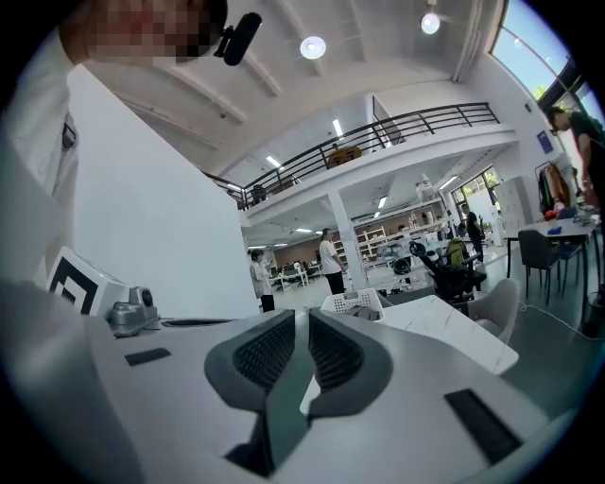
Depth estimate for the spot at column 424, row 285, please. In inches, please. About 97.5 inches
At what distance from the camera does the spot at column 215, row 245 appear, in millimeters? About 1251 millimeters
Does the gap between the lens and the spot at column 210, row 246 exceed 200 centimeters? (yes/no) No
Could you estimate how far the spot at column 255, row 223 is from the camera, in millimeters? About 4044 millimeters
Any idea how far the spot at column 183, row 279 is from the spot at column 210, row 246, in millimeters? About 406 millimeters
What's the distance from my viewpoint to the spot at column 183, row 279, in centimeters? About 86.2 centimeters
